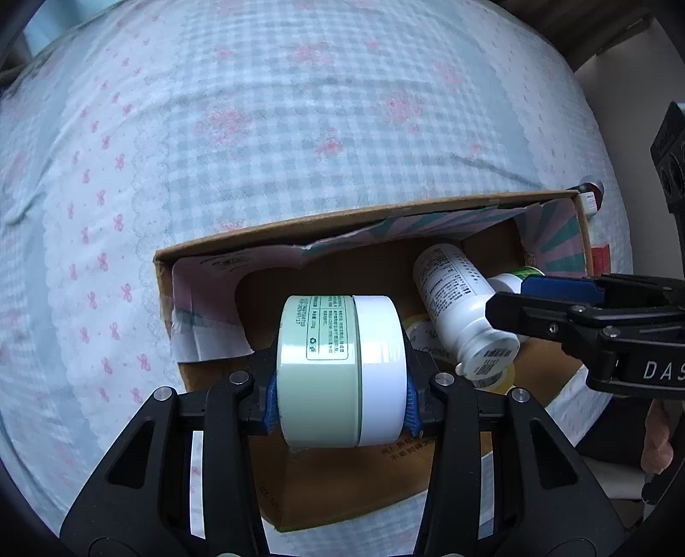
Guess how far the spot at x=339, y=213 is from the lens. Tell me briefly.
I'd estimate 4.2 inches.
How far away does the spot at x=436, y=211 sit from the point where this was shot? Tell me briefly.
The spot at x=436, y=211 sits about 4.9 inches away.
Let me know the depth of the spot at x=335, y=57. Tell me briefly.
About 8.1 inches from the camera.
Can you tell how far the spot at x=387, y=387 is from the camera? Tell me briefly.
Somewhere near 2.9 inches.
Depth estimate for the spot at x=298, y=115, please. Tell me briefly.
It's 7.8 inches away.
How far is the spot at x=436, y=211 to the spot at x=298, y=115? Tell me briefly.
That's roughly 5.9 inches.
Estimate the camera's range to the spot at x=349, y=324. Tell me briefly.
3.4 inches, roughly.
